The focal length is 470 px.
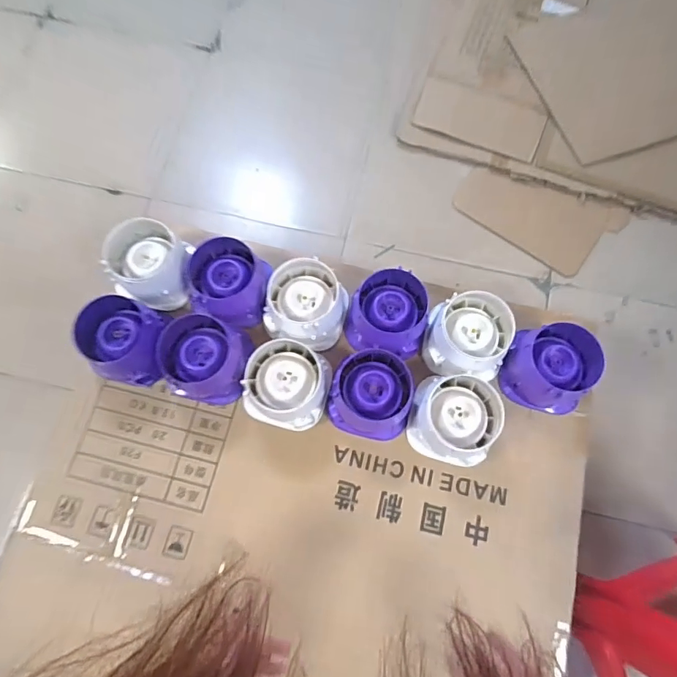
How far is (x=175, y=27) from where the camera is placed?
143.0 centimetres

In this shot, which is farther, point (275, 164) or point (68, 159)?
point (68, 159)

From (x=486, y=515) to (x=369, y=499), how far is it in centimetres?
18.8

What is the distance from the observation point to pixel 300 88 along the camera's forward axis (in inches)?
52.48

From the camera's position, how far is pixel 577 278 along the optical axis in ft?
3.881

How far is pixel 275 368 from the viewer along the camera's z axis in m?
0.768

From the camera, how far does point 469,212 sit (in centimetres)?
123.2

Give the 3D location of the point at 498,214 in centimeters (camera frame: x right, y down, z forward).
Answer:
(42.0, -32.4, 123.1)

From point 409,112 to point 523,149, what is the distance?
12.64 inches

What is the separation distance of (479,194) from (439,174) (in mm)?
120

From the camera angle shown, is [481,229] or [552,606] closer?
[552,606]

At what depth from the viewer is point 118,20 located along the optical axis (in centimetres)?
145.2

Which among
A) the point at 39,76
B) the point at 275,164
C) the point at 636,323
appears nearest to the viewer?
the point at 636,323

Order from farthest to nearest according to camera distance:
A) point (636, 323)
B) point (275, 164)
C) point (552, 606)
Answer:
point (275, 164)
point (636, 323)
point (552, 606)

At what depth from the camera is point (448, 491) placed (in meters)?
0.767

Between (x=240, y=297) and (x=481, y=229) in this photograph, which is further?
(x=481, y=229)

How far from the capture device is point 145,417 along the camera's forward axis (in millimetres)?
805

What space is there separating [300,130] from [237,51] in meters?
0.342

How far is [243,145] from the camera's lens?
1.269 meters

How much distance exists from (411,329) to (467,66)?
0.974 metres

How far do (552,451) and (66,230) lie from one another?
167.2 cm

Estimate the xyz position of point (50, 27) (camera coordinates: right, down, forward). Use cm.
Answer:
(-86.2, -93.2, 141.0)

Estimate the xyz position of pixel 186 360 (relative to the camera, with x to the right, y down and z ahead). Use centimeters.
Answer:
(-24.8, 3.5, 76.7)
